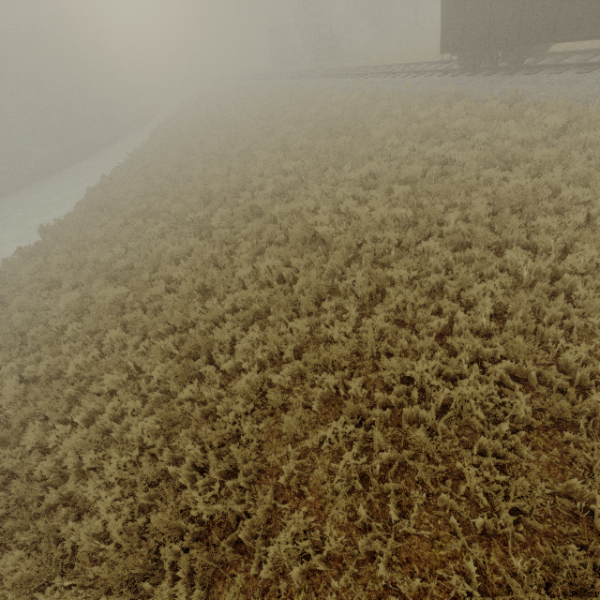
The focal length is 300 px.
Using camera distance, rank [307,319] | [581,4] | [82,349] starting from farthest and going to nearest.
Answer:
[581,4]
[82,349]
[307,319]

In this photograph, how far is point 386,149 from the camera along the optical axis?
1199 centimetres

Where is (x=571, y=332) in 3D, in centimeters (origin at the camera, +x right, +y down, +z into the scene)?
(460, 55, 509)

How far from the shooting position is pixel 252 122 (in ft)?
75.0

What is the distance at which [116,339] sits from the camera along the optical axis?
829 cm

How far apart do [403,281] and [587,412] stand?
3530 millimetres

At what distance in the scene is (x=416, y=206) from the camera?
9023 mm

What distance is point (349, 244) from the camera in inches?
324

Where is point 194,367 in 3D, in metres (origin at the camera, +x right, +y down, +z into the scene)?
(-2.36, 1.50, 6.72)

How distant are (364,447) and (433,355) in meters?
2.07

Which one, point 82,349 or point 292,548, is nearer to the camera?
point 292,548

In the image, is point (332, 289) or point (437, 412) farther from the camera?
point (332, 289)

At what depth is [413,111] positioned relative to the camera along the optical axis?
43.3 ft

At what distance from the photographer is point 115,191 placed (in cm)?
1878

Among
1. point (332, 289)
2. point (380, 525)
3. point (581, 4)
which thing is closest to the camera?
point (380, 525)

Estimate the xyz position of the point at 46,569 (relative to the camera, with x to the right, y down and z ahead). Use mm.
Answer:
(-3758, 3994, 4445)

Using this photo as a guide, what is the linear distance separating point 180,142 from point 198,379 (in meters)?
25.7

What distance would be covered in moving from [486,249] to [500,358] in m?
2.87

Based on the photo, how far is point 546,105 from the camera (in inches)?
430

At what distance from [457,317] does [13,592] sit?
818 centimetres
